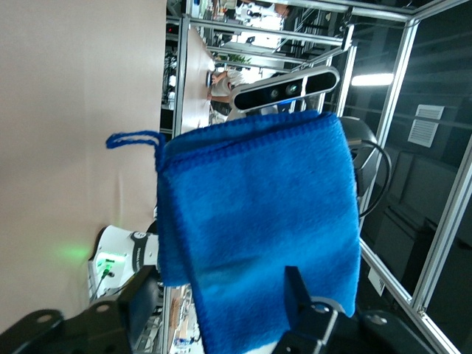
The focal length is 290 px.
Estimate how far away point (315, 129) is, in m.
0.158
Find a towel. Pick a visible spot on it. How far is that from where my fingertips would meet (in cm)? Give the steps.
Where the fingertips would meet: at (220, 288), depth: about 16.4 cm
Towel: at (256, 189), depth: about 15.3 cm
Ahead = object depth - fingertip depth = 15.3 - 16.4 = -1.1 cm
Right of the fingertips: about 2.0 cm
Down from the fingertips: about -5.7 cm
Distance = sqrt(ahead^2 + right^2 + down^2) = sqrt((-1.1)^2 + 2.0^2 + (-5.7)^2) = 6.1 cm
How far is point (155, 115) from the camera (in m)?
1.367
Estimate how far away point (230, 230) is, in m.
0.154
